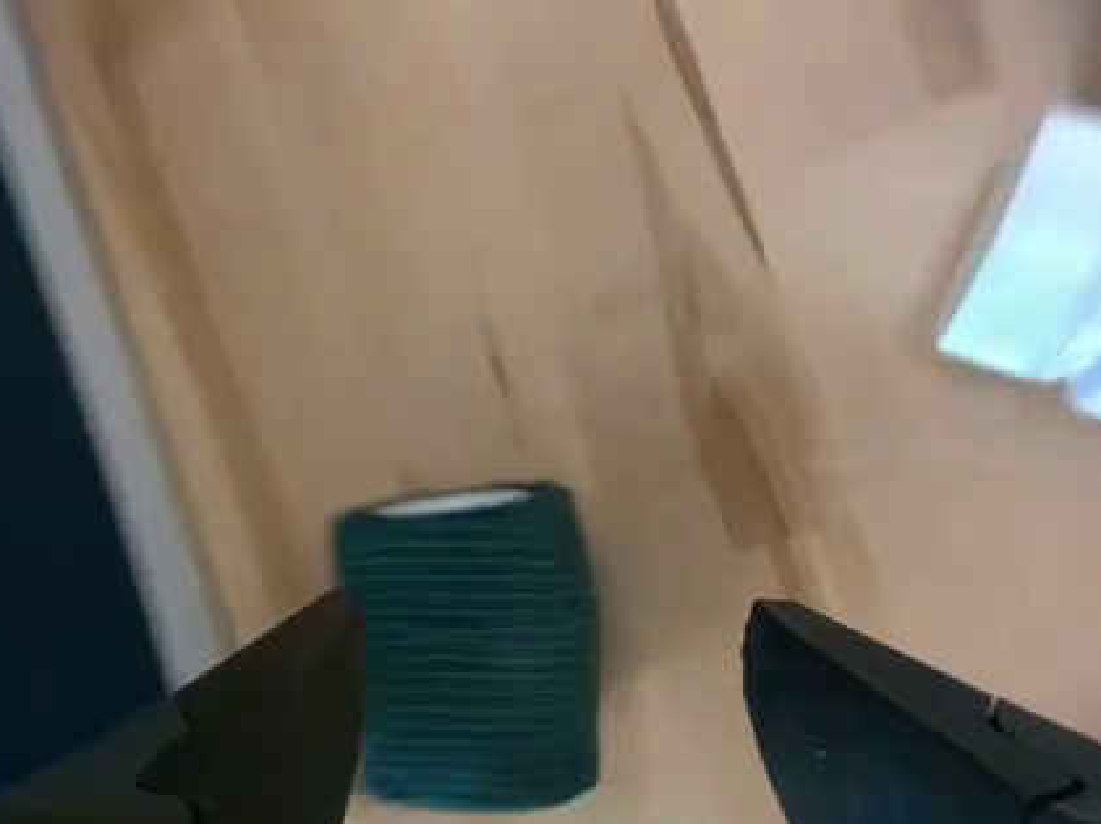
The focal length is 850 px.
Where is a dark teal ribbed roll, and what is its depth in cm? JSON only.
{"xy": [472, 642], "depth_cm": 15.0}
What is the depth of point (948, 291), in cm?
15.0
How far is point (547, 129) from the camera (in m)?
0.17
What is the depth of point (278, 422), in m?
0.21
